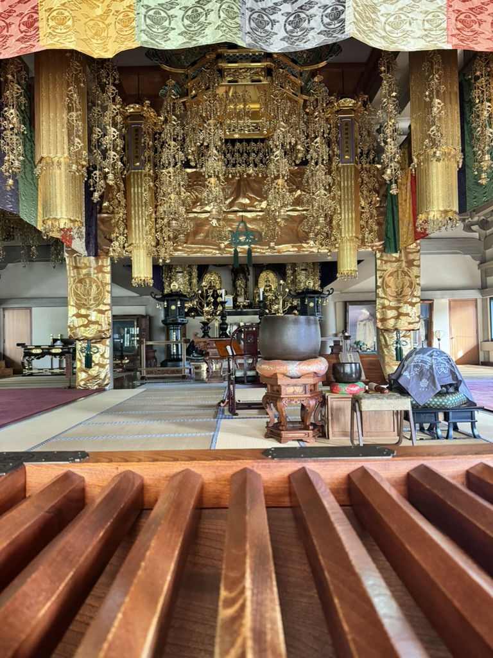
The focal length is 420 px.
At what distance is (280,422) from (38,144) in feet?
9.65

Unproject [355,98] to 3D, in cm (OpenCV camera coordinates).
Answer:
(154, -326, 591)

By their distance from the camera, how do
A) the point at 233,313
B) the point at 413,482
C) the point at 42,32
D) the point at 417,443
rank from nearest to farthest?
the point at 413,482 → the point at 42,32 → the point at 417,443 → the point at 233,313

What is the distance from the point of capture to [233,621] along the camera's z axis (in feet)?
2.11

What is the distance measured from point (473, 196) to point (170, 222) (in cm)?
427

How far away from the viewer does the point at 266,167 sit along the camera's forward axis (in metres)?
6.62

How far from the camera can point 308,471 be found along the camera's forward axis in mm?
1191

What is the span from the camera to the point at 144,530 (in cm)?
90

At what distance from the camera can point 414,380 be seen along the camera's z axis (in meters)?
3.39

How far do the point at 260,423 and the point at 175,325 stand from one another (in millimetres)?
7604

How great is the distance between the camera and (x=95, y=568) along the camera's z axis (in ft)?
2.88

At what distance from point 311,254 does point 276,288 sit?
422 centimetres

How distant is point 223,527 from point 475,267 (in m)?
13.8

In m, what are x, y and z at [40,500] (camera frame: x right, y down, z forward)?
(-0.51, 0.42, 1.03)

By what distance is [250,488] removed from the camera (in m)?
1.10

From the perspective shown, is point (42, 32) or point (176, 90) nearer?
point (42, 32)

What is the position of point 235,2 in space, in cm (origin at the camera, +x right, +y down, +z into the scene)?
(-7, -201, 257)

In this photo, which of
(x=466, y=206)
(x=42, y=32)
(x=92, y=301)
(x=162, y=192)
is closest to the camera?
(x=42, y=32)

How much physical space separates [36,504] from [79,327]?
7.07 metres

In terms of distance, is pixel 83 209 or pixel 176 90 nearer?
pixel 83 209

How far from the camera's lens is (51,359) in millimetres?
13148

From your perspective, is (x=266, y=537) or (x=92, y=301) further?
(x=92, y=301)

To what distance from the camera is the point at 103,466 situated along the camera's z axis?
48.9 inches
